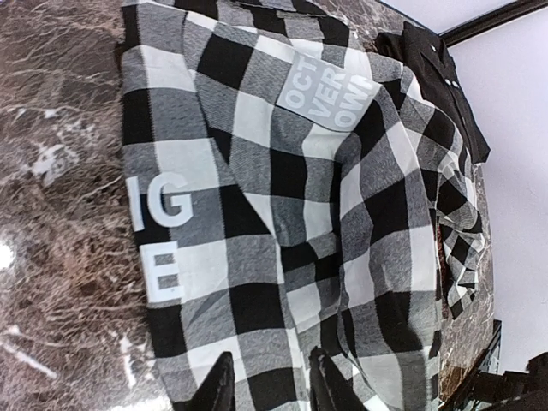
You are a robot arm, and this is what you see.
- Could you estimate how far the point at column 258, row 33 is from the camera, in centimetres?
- roughly 22.6 centimetres
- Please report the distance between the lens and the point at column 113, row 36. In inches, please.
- roughly 7.0 inches
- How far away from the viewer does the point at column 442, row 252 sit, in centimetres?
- roughly 37.0 centimetres
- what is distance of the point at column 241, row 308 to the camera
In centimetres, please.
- roughly 20.0 centimetres
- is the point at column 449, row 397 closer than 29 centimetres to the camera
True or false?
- false
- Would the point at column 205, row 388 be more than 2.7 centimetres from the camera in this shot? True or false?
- true
